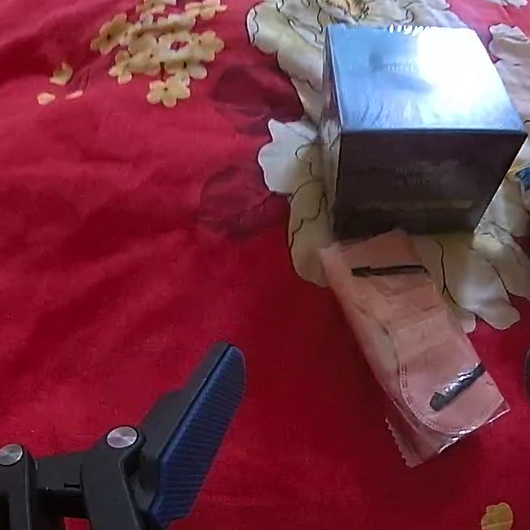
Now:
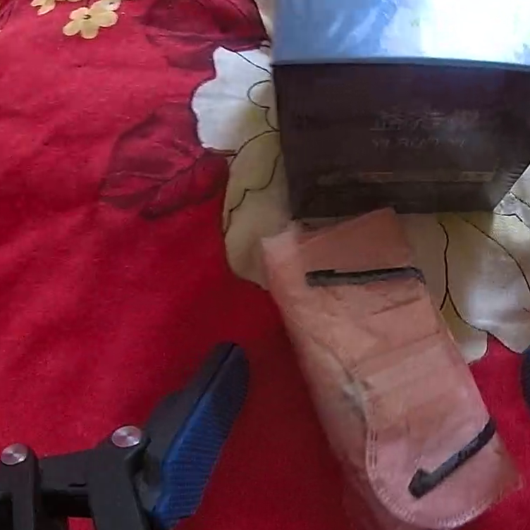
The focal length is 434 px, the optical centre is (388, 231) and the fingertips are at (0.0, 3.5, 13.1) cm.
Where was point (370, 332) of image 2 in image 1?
[396, 304]
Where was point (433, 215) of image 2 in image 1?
[432, 235]
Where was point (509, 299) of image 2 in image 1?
[490, 292]
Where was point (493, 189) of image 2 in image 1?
[472, 216]
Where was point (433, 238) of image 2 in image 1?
[433, 250]
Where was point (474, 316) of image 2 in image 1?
[466, 303]
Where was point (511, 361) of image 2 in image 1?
[495, 336]
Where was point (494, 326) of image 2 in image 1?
[480, 310]
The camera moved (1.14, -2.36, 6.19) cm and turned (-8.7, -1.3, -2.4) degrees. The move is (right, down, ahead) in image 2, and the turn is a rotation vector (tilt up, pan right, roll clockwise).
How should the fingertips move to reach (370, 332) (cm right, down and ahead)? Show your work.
In image 1: (396, 304)
Lens distortion: small
With the camera's turn undone = (396, 304) rotated by (8.7, 1.3, 2.4) degrees = (404, 238)
Shift in y = 238 - 332 = -94 px
Pixels from centre = 238 - 231 = 7 px
Depth = (focal length * move down - pixels from centre * move ahead) / shift = (434 * (-2.36) - 7 * 6.19) / (-94) = (-1024.24 - 43.33) / (-94) = -1067.57 / (-94) = 11.4 cm
Right of the camera = (x - centre x) * depth / focal length = (370 - 388) * 11.4 / 434 = -0.5 cm
Down from the camera = (y - centre y) * depth / focal length = (332 - 231) * 11.4 / 434 = 2.7 cm
From the fingertips = (right, down, depth) - fingertips = (-0.5, 2.7, 11.4) - (0.0, 3.5, 13.1) = (-0.5, -0.8, -1.7) cm
Would closing now pinch that exact spot? maybe
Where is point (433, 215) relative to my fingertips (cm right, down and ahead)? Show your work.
In image 1: (432, 235)
Lens distortion: small
With the camera's turn undone = (432, 235) rotated by (8.7, 1.3, 2.4) degrees = (444, 171)
Shift in y = 171 - 215 = -44 px
Pixels from centre = 171 - 231 = -60 px
Depth = (focal length * move down - pixels from centre * move ahead) / shift = (434 * (-2.36) - (-60) * 6.19) / (-44) = (-1024.24 - (-371.4)) / (-44) = -652.84 / (-44) = 14.8 cm
Right of the camera = (x - centre x) * depth / focal length = (433 - 388) * 14.8 / 434 = 1.5 cm
Down from the camera = (y - centre y) * depth / focal length = (215 - 231) * 14.8 / 434 = -0.5 cm
From the fingertips = (right, down, depth) - fingertips = (1.5, -0.5, 14.8) - (0.0, 3.5, 13.1) = (1.5, -4.0, 1.7) cm
Would closing now pinch that exact spot? no
